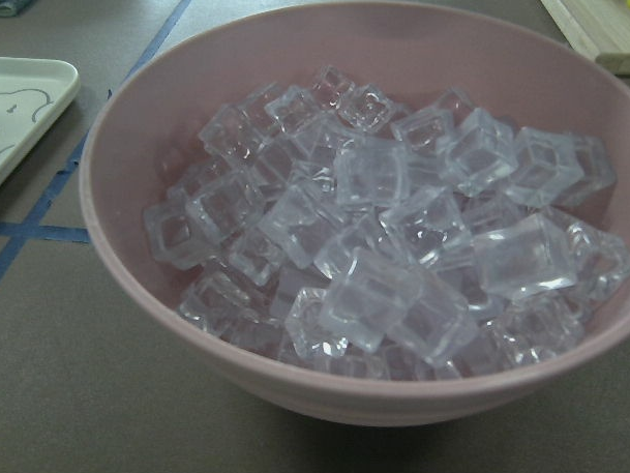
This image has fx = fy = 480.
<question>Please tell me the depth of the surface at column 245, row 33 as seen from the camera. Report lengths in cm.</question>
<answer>I'd say 23 cm.</answer>
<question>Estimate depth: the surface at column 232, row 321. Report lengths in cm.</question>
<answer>Looks like 17 cm.</answer>
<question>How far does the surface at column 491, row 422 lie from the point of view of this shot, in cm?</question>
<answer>The camera is 20 cm from the surface at column 491, row 422.</answer>
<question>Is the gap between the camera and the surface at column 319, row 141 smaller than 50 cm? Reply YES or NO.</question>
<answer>YES.</answer>
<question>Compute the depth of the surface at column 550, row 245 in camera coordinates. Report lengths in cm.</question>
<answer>About 15 cm from the camera.</answer>
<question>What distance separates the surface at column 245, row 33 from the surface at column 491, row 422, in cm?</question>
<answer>Estimated: 20 cm.</answer>
